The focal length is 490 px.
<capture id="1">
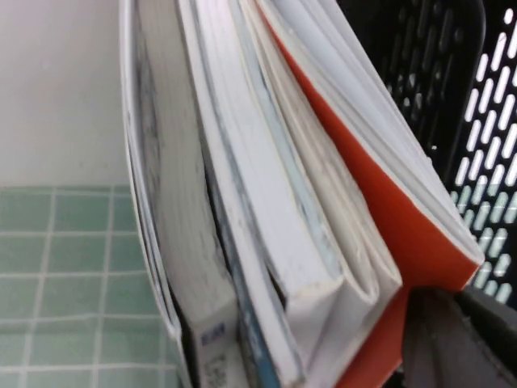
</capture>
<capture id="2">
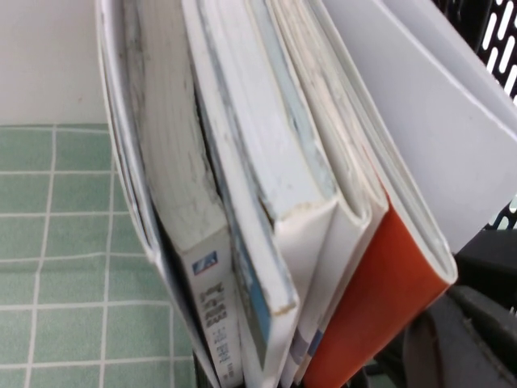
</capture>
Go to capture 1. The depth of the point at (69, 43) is 35.4 cm.
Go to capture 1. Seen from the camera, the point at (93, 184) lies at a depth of 47.6 cm.
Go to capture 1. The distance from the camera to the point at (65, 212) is 45.9 cm.
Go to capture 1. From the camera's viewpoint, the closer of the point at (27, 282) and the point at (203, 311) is the point at (203, 311).
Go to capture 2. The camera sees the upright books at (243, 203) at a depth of 9.4 cm.
